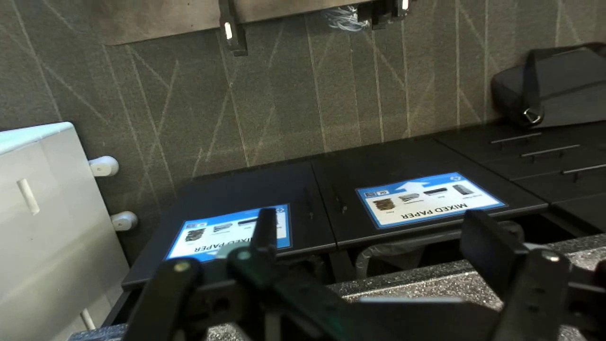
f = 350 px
Query: From the camera, how far is the spot at pixel 218,172? Give it in centimeters. Write numbers in words.
Result: one hundred thirty-three centimetres
Query: Measure the straight-line distance from the blue-and-white sign at 218,234 to the spot at pixel 17,69. Give it in centimeters. Write numbers in words.
Result: ninety-four centimetres
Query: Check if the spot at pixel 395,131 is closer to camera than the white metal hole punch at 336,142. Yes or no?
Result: not in this picture
Query: What is the distance between the camera and the spot at pixel 93,242? Give it in centimeters. Write numbers in words.
Result: one hundred nineteen centimetres
